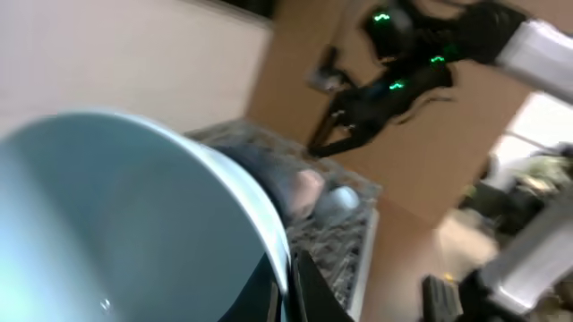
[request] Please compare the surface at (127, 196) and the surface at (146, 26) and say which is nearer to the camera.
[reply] The nearer one is the surface at (127, 196).
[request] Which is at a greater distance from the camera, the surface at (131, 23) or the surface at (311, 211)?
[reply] The surface at (311, 211) is farther.
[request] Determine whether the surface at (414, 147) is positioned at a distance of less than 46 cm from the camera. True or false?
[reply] false
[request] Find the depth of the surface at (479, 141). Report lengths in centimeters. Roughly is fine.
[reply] Depth: 87 cm.
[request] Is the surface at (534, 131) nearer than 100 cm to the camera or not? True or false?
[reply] false
